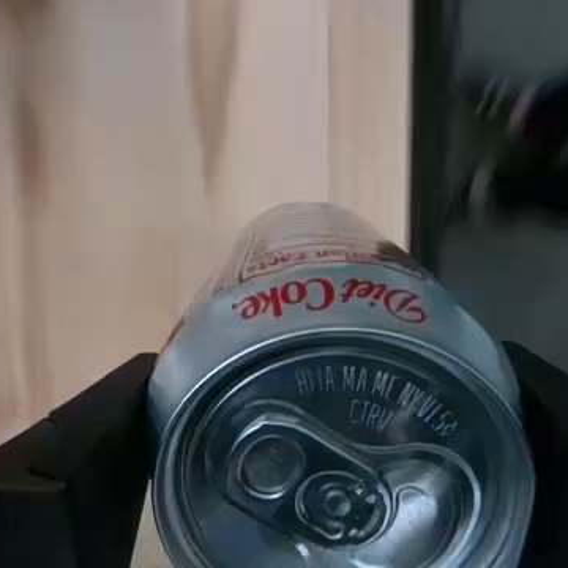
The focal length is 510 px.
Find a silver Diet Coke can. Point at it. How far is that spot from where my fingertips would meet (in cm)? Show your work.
Where the fingertips would meet: at (282, 377), depth ≈ 11.0 cm
Silver Diet Coke can: at (340, 393), depth ≈ 7.7 cm
Ahead = object depth - fingertip depth = 7.7 - 11.0 = -3.3 cm
Right of the fingertips ≈ 0.6 cm
Down from the fingertips ≈ -0.3 cm
Total distance = √(ahead² + right² + down²) = √((-3.3)² + 0.6² + (-0.3)²) = 3.4 cm
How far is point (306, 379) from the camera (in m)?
0.076
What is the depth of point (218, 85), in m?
0.291
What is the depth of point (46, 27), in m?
0.273
